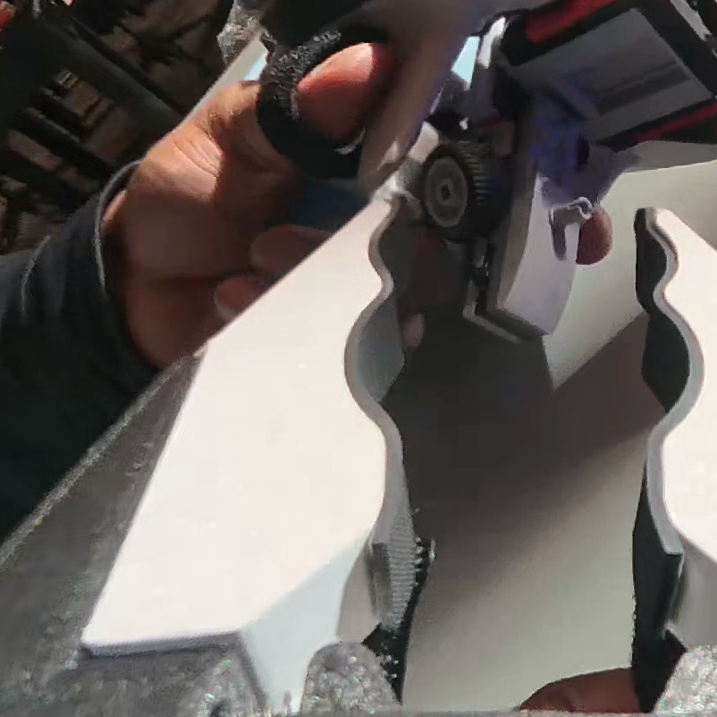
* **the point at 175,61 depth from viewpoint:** 387.5 cm.
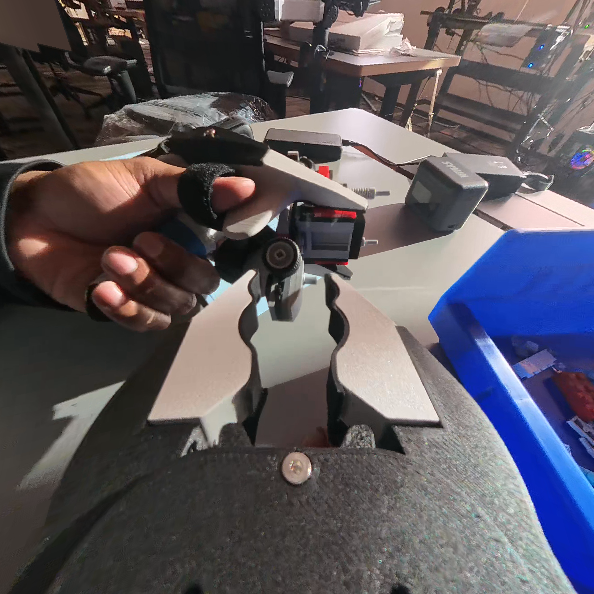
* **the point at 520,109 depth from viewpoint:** 219.1 cm.
